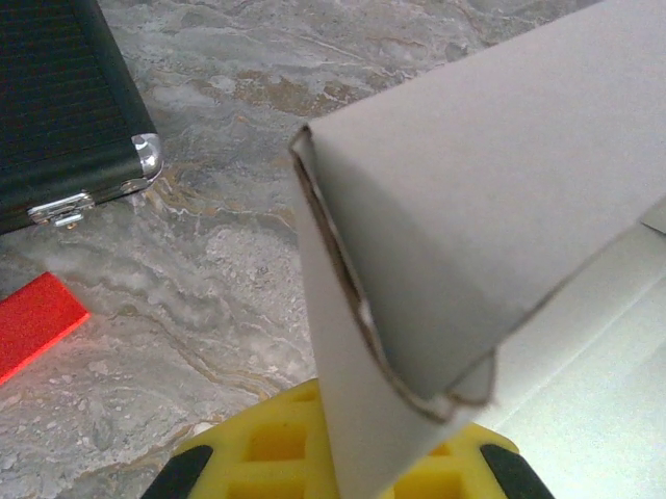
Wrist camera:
### Depth estimate for point (282, 353), please. A rough figure will do.
Roughly 28cm.

### how far the black case at pixel (62, 104) from point (104, 307)
A rough figure will do.
Roughly 11cm.

### So which is further, the black case at pixel (62, 104) or point (274, 442)?
The black case at pixel (62, 104).

### the camera and point (253, 96) less than 65cm apart?
Yes.

### How far is it from point (236, 163) over to point (253, 96)? A rough figure will do.
Roughly 5cm.

### How far does point (104, 307) lie from the point of view of this shot? A rough figure will do.
Roughly 23cm.

### Point (121, 238) or point (236, 163): which one is nearer the camera?
Point (121, 238).

